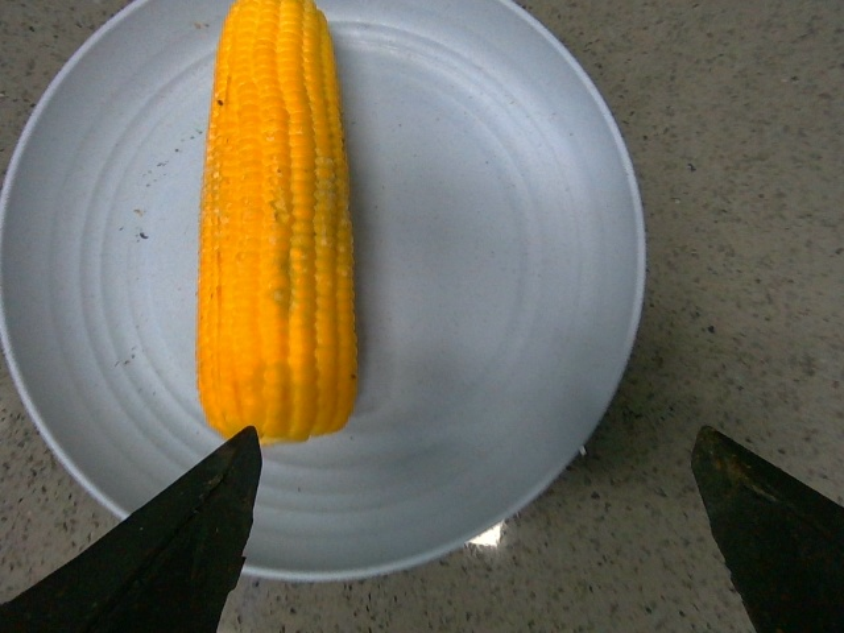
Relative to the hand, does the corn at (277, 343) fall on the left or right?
left
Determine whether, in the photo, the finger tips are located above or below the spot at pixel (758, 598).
above
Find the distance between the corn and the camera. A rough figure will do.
153 mm
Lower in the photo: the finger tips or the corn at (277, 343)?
the finger tips
